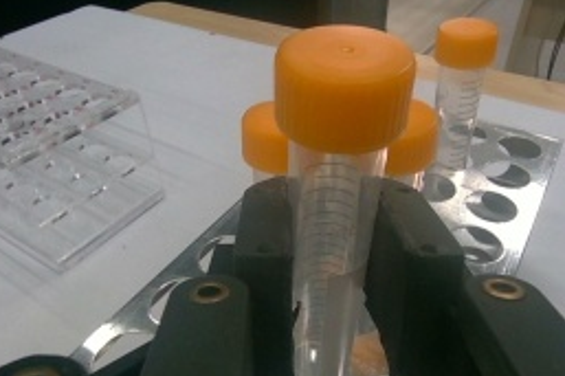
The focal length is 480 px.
> A person facing toward the camera: which side of the orange cap seen at <467, 34> is the orange-capped tube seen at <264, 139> on for them, right or left?
right
> Seen from the camera, does reaching the orange cap seen at <467, 34> from its left put the hand between the orange-capped tube and the orange cap seen at <467, 34>?
yes
> If someone wrongly assumed the orange cap seen at <467, 34> and the orange-capped tube were equally far from the camera, would they overestimate or underestimate how big the orange-capped tube is compared with the orange cap seen at <467, 34>?
overestimate
